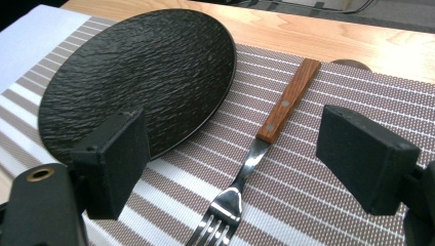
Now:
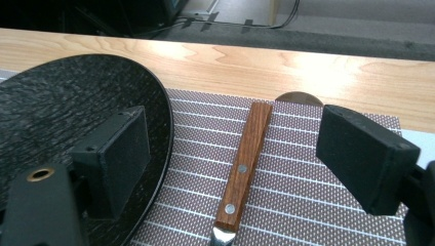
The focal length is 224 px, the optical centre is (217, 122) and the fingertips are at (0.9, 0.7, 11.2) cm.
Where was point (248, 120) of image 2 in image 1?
[297, 71]
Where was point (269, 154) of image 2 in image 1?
[310, 100]
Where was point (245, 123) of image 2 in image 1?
[294, 74]
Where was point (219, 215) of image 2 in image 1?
[260, 130]
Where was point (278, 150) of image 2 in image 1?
[318, 99]
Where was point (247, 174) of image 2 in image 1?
[288, 108]
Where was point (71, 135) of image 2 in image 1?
[156, 68]
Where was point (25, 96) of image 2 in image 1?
[127, 37]
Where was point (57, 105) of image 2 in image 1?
[148, 45]
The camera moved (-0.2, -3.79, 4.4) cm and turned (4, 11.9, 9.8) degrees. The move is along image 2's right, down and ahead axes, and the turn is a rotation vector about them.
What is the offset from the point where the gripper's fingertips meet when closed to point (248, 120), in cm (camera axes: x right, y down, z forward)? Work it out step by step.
Same point in image 1: (297, 71)
Lens distortion: small
Corrected for the turn = (297, 71) rotated by (-4, -11.9, -9.8) degrees = (239, 81)
Shift in y = 81 - 120 = -39 px
Pixels from centre = 81 - 122 = -41 px
Depth = (focal length · move down - pixels from centre · move ahead) / shift = (224 · (-3.79) - (-41) · 4.4) / (-39) = (-848.96 - (-180.4)) / (-39) = -668.56 / (-39) = 17.1 cm
Right of the camera = (x - centre x) · depth / focal length = (248 - 217) · 17.1 / 224 = 2.4 cm
Down from the camera = (y - centre y) · depth / focal length = (120 - 122) · 17.1 / 224 = -0.2 cm
Offset = (right, down, depth) - fingertips = (2.4, -0.2, 17.1) - (0.9, 0.7, 11.2) = (1.5, -0.9, 5.9) cm
Between the fingers? no
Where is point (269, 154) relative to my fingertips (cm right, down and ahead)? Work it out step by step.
Same point in image 1: (310, 100)
Lens distortion: small
Corrected for the turn = (310, 100) rotated by (-4, -11.9, -9.8) degrees = (256, 106)
Shift in y = 106 - 154 = -48 px
Pixels from centre = 106 - 122 = -16 px
Depth = (focal length · move down - pixels from centre · move ahead) / shift = (224 · (-3.79) - (-16) · 4.4) / (-48) = (-848.96 - (-70.4)) / (-48) = -778.56 / (-48) = 16.2 cm
Right of the camera = (x - centre x) · depth / focal length = (269 - 217) · 16.2 / 224 = 3.8 cm
Down from the camera = (y - centre y) · depth / focal length = (154 - 122) · 16.2 / 224 = 2.3 cm
Offset = (right, down, depth) - fingertips = (3.8, 2.3, 16.2) - (0.9, 0.7, 11.2) = (2.9, 1.6, 5.0) cm
Between the fingers? no
